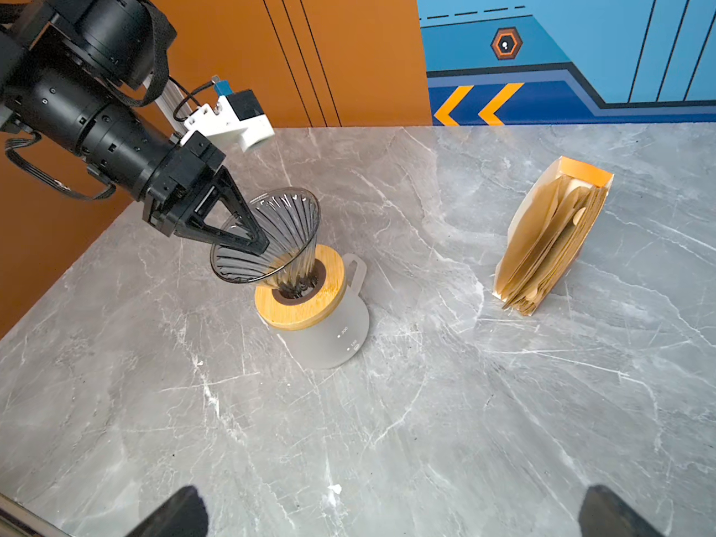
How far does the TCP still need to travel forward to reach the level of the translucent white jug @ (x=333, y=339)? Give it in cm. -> Something like 27.4cm.
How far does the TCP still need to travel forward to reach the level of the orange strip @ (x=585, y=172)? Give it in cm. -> Something like 32.4cm.
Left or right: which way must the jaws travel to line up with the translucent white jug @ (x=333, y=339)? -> Left, no doubt.
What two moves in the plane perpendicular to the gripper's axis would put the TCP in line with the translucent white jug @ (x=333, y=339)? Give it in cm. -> The gripper should go 6.5cm left and 13.5cm down.
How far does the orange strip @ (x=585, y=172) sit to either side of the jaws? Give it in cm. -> Maybe 19.5cm right.
